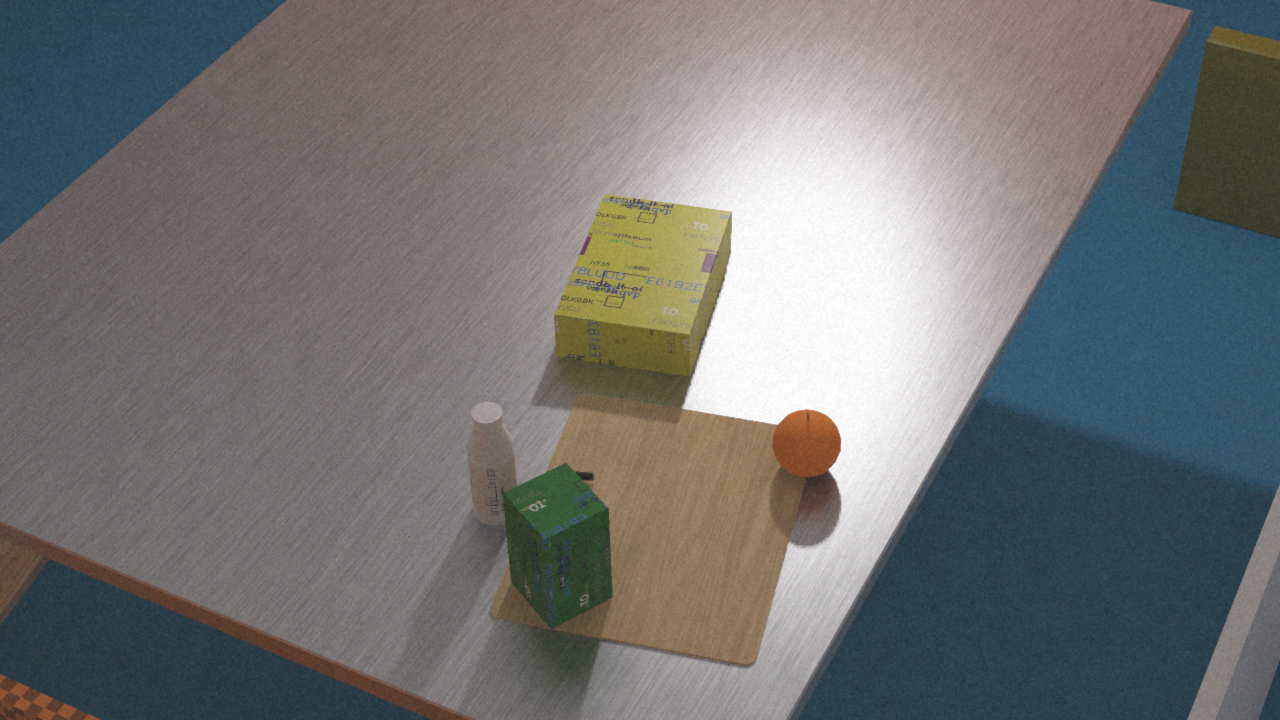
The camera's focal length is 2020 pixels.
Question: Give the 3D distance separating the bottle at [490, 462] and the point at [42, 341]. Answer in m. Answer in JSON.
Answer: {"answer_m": 0.6}

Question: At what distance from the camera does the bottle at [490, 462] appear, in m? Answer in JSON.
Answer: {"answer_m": 2.0}

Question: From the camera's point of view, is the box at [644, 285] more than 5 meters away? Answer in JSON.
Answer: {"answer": false}

